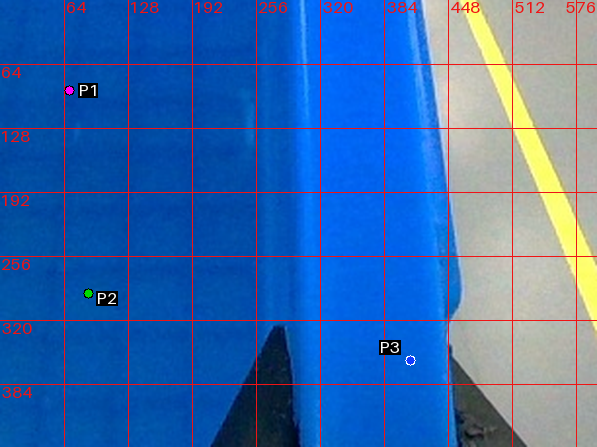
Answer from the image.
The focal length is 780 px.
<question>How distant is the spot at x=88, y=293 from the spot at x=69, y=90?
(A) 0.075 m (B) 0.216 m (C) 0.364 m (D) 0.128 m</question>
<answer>(A) 0.075 m</answer>
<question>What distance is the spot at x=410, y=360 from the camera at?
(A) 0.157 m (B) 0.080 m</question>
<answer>(B) 0.080 m</answer>
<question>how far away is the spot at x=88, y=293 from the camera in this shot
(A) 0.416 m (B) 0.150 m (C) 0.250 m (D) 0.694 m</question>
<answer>(C) 0.250 m</answer>
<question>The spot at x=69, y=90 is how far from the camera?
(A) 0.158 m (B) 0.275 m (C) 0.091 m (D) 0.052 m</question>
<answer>(B) 0.275 m</answer>
